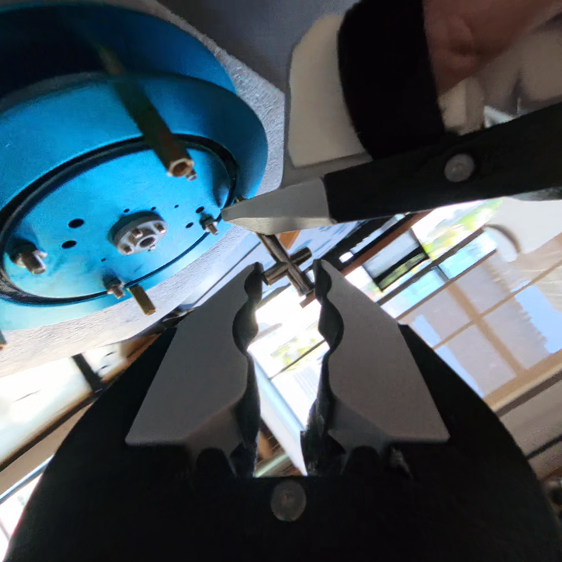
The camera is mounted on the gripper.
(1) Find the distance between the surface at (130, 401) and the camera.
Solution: Around 0.07 m.
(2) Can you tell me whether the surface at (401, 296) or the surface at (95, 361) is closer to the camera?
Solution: The surface at (95, 361) is nearer.
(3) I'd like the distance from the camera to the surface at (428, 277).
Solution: The camera is 3.36 m from the surface at (428, 277).
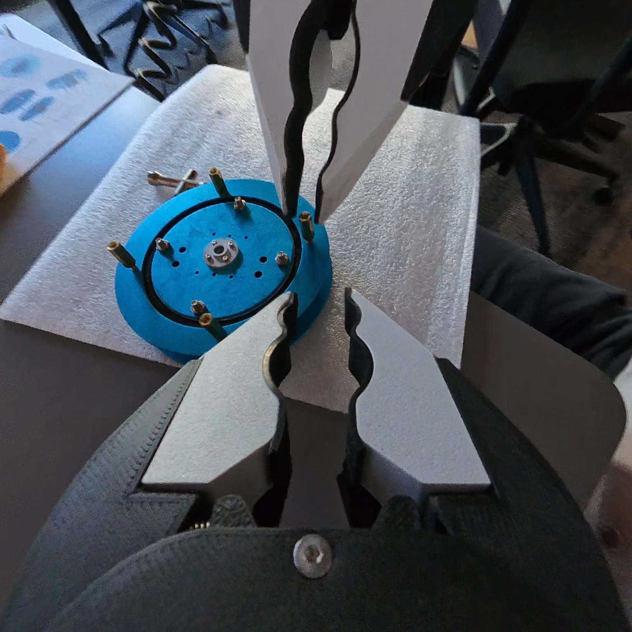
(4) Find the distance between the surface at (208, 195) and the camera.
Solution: Around 0.21 m.
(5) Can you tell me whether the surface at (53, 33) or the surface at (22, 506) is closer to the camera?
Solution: The surface at (22, 506) is nearer.
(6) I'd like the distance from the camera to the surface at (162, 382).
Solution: The camera is 0.19 m from the surface at (162, 382).
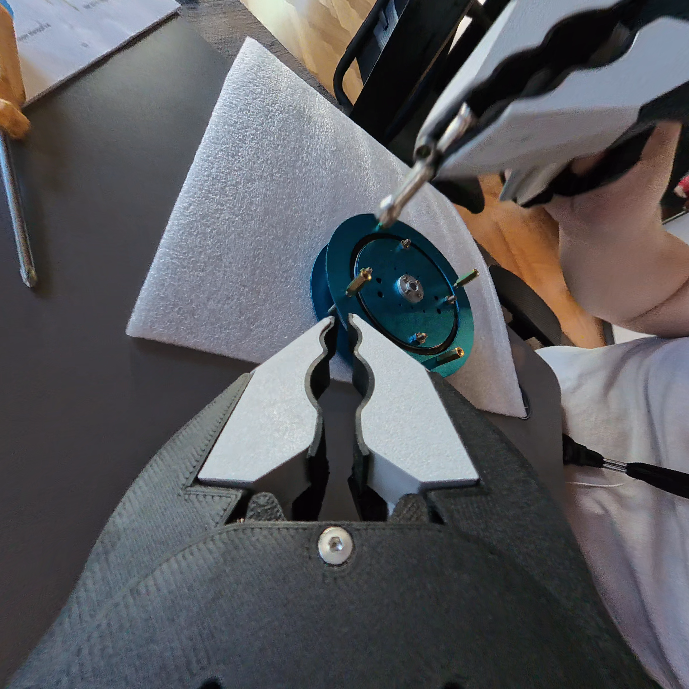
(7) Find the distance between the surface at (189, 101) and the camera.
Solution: Around 0.19 m.
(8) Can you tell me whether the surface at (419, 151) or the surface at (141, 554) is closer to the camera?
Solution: The surface at (141, 554) is nearer.
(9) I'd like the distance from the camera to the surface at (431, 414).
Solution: The camera is 0.08 m from the surface at (431, 414).
